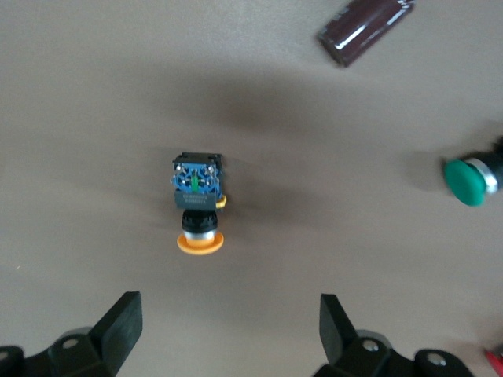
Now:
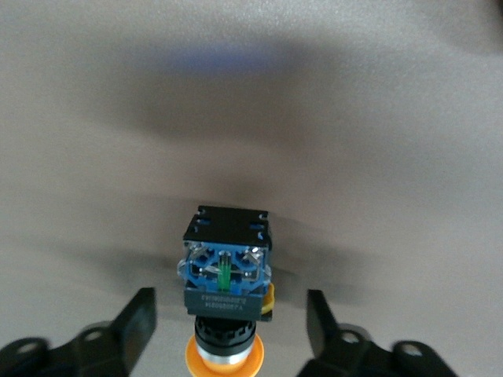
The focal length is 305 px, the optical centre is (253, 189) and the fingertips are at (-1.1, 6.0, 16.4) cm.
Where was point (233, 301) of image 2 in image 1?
[200, 197]
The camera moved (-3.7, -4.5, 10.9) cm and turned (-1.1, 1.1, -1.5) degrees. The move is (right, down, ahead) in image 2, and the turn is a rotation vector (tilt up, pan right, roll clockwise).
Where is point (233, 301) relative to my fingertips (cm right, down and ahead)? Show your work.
In image 1: (200, 197)
Lens distortion: small
Corrected for the turn = (200, 197) rotated by (1.1, -1.1, 1.5) degrees = (194, 190)
Parallax in y = 190 − 301 = -111 px
Pixels from centre = 190 − 189 = 1 px
Depth = (focal length × move down − pixels from centre × move ahead) / parallax = (305 × (-4.5) − 1 × 10.9) / (-111) = (-1372.5 − 10.9) / (-111) = -1383.4 / (-111) = 12.5 cm
Right of the camera = (x − centre x) × depth / focal length = (233 − 253) × 12.5 / 305 = -0.8 cm
Down from the camera = (y − centre y) × depth / focal length = (301 − 189) × 12.5 / 305 = 4.6 cm
Offset = (right, down, depth) − fingertips = (-0.8, 4.6, 12.5) − (-1.1, 6.0, 16.4) = (0.3, -1.4, -3.9) cm
Between the fingers? no
